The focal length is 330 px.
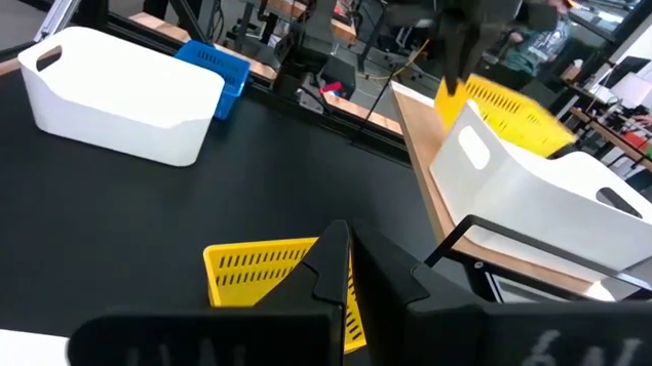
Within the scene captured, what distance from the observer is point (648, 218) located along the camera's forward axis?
0.316 metres

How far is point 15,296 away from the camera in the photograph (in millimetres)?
250

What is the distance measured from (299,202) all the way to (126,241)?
216 mm

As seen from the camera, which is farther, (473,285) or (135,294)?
(473,285)

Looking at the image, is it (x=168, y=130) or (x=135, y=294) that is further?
(x=168, y=130)

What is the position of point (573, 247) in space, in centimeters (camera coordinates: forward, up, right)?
(27.9, -5.4, 20.7)

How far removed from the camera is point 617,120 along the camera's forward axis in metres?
2.951

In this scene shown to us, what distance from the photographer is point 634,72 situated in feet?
10.226

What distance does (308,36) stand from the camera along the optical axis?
585 mm

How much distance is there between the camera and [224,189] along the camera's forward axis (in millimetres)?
427

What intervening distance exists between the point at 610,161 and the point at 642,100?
640 millimetres

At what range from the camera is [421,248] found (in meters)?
0.501

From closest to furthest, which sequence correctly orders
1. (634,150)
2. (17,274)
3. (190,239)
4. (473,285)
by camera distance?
(17,274)
(190,239)
(473,285)
(634,150)

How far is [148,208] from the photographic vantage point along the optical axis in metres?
0.358

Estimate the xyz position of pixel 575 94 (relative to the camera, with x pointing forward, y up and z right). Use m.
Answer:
(3.355, 0.889, 2.514)

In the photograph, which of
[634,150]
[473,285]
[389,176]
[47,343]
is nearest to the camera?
[47,343]

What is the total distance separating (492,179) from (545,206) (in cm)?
4.2

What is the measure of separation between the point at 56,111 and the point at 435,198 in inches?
16.05

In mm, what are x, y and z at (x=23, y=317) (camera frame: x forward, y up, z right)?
(242, -99, -222)

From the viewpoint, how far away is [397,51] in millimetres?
3743

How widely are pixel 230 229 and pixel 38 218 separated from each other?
6.88 inches

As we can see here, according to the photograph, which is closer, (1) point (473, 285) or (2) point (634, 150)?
(1) point (473, 285)

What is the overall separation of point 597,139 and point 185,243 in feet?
12.284
